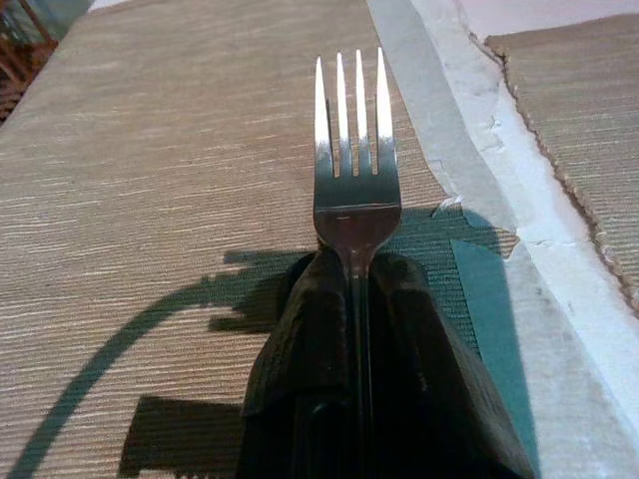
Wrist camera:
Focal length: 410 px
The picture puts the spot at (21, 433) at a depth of ninety-nine millimetres.
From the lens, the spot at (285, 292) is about one hundred nine millimetres away.
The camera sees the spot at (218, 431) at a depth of ninety-three millimetres.
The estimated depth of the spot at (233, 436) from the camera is ninety-two millimetres.
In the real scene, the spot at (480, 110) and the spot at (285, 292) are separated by ninety-three millimetres, point to point.
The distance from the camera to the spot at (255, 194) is one hundred thirty millimetres.
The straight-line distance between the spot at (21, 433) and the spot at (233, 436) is fifty-four millimetres.
